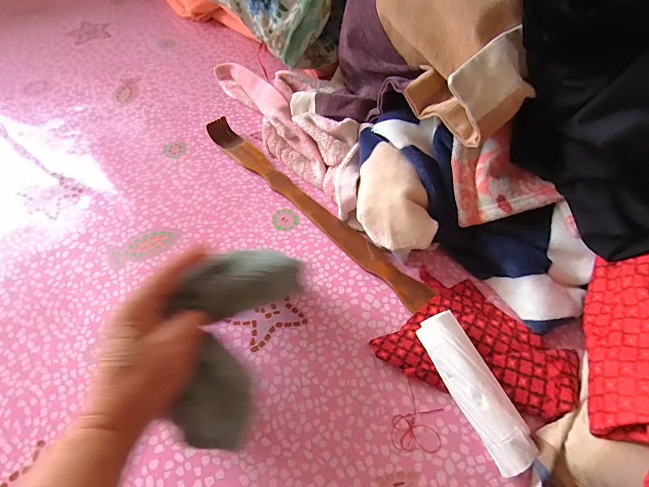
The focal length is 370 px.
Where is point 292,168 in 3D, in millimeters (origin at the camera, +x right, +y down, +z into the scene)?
(-44, -101, 493)

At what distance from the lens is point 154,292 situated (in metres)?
0.250

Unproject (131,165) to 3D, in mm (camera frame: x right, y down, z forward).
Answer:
(-258, -104, 490)

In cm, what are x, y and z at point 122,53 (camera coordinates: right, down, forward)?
(-35.3, -33.2, 64.2)

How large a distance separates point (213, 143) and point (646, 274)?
0.504 m

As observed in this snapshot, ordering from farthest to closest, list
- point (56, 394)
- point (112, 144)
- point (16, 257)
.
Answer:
point (112, 144)
point (16, 257)
point (56, 394)

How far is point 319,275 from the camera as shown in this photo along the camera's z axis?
16.09 inches

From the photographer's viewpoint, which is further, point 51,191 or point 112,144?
point 112,144

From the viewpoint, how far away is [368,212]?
386 mm

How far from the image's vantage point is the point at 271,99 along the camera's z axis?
515 millimetres

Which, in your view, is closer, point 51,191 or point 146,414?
point 146,414

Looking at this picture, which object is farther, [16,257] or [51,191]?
[51,191]

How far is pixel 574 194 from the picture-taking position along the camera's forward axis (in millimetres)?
339

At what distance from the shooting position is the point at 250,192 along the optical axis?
47.5cm

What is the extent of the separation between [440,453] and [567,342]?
174 mm

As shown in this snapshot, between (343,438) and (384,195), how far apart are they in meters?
0.229

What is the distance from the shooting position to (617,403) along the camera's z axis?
10.47 inches

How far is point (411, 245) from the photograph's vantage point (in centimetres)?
37.3

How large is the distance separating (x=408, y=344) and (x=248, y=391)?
0.164 m

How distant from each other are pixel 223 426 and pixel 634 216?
36.5cm

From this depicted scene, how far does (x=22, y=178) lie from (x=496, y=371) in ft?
1.962

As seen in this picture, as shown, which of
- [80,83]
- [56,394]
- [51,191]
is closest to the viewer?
[56,394]

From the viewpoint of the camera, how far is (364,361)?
35.8 centimetres
